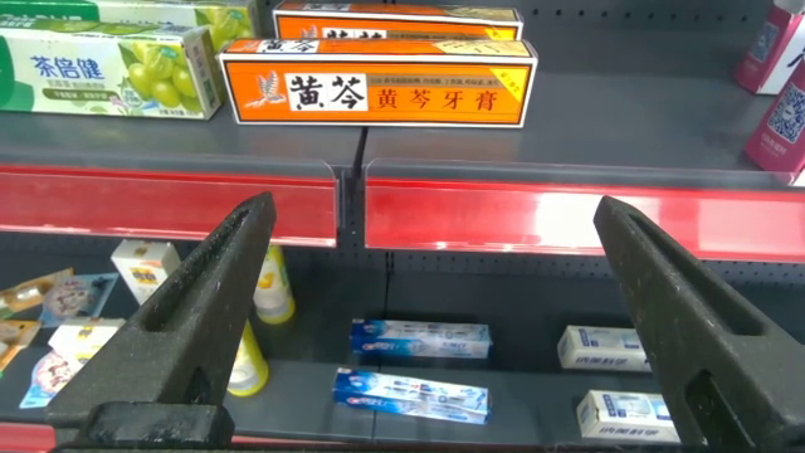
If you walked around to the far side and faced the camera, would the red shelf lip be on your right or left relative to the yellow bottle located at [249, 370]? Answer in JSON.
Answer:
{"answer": "left"}
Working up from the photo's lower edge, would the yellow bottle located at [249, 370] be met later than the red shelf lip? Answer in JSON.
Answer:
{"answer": "no"}
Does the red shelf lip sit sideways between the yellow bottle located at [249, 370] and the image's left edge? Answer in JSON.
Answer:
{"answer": "no"}
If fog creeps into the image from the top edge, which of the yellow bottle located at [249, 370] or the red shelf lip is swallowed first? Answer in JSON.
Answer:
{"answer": "the red shelf lip"}
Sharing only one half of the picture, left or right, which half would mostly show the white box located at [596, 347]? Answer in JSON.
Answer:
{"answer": "right"}
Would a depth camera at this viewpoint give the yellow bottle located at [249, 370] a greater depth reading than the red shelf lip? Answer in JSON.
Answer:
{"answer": "yes"}
